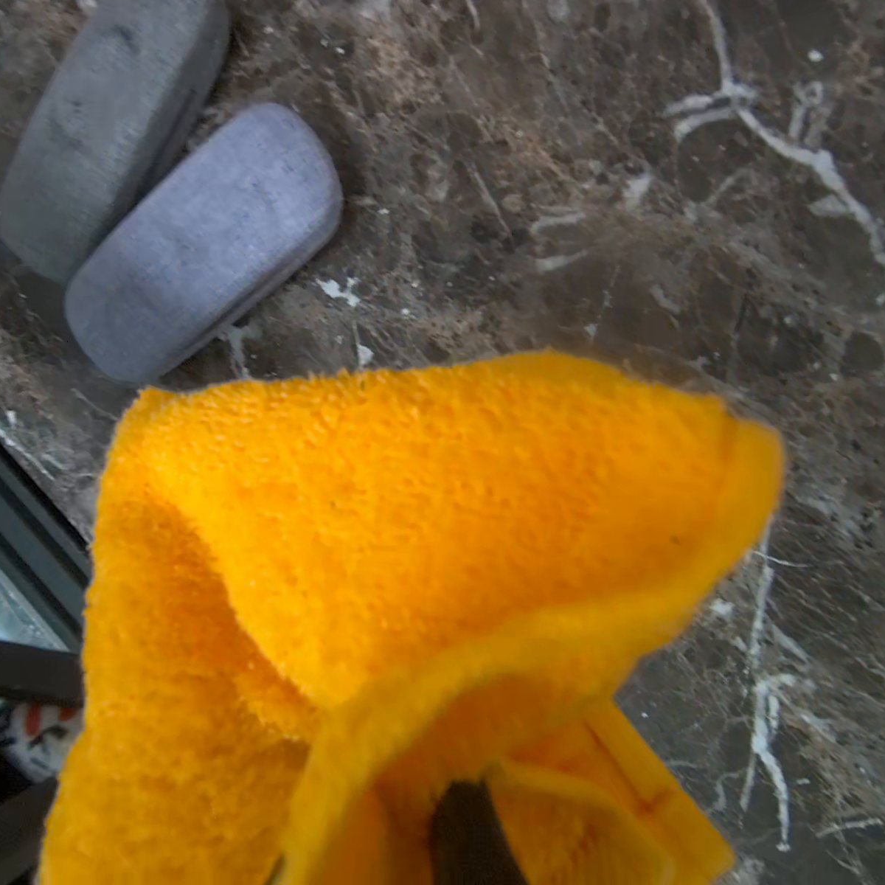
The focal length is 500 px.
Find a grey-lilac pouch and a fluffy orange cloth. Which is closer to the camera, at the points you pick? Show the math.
Grey-lilac pouch: pixel (243, 213), depth: about 22.8 cm
Fluffy orange cloth: pixel (400, 560), depth: about 7.7 cm
Compare the depths: 7.7 < 22.8
Closer to the camera: fluffy orange cloth
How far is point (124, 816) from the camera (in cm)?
8.8
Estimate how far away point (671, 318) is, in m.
0.223
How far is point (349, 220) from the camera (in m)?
0.251
